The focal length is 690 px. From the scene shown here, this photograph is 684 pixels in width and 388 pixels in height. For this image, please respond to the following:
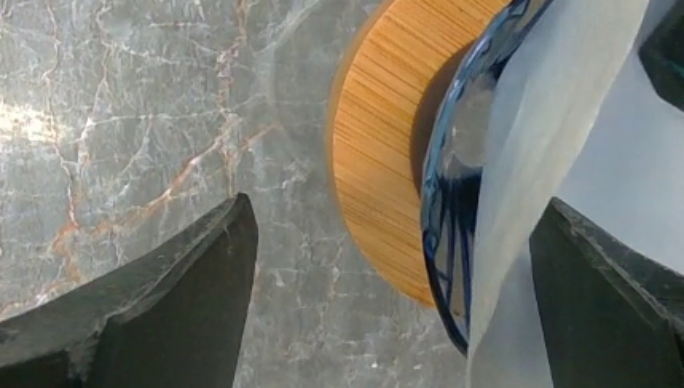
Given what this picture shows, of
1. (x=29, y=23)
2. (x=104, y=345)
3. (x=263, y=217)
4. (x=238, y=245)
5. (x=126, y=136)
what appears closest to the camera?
(x=104, y=345)

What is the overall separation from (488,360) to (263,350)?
7.93 inches

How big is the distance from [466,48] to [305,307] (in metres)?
0.191

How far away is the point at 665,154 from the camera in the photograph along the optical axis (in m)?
0.144

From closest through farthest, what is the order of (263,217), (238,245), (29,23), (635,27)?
(635,27)
(238,245)
(29,23)
(263,217)

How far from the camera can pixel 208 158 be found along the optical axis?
306 mm

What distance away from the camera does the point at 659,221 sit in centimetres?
14.6

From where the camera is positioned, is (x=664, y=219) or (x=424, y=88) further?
(x=424, y=88)

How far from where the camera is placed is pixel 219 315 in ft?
0.405

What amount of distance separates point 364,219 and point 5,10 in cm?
18.2

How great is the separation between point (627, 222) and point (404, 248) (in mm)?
57

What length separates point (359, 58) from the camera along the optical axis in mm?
170

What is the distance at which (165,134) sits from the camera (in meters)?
0.299

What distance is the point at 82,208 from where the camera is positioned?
0.978 feet

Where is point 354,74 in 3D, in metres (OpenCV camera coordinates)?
(0.003, -0.030, 0.171)

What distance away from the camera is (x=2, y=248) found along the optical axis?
0.294 meters

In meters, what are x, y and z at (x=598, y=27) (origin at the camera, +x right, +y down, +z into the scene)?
(0.047, -0.030, 0.121)

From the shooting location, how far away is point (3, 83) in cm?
27.8

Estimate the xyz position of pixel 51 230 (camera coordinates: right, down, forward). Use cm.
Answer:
(-11.9, 1.4, 29.7)

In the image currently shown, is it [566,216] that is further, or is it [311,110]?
[311,110]

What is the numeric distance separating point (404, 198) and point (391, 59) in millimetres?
36

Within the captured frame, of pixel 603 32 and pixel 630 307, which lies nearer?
pixel 630 307

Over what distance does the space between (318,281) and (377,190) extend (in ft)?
0.544
